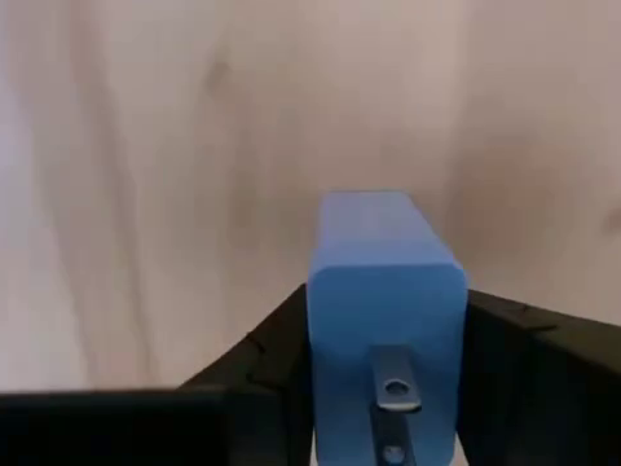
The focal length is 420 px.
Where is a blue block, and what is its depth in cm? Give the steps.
Location: (386, 304)
Edges: (308, 328), (463, 328)
Span in the image = 463 - 308 = 155 px
Real span ≈ 2.8 cm
Depth = focal length * real span / span in the image = 420 * 2.8 / 155 = 7.6 cm
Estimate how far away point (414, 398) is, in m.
0.066
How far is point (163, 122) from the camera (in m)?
0.115
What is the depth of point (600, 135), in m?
0.117
